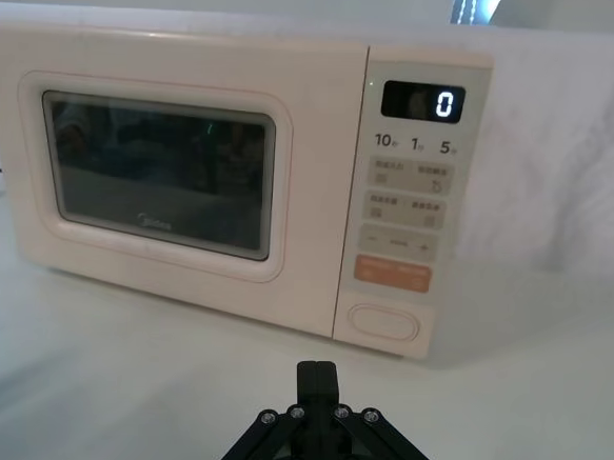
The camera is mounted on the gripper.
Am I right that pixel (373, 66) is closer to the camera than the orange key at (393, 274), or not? Yes
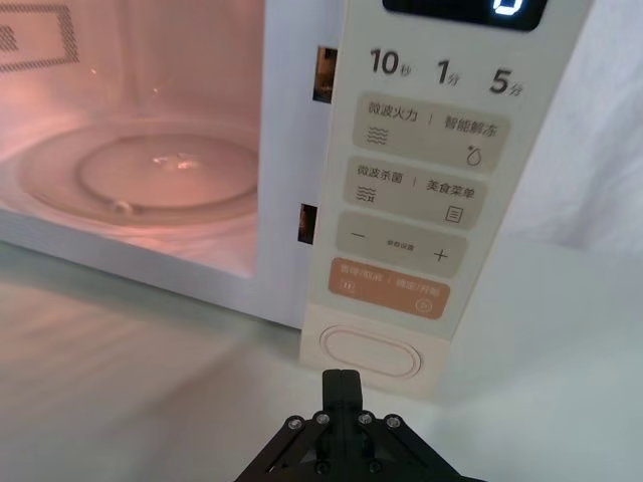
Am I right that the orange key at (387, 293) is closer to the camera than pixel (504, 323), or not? Yes
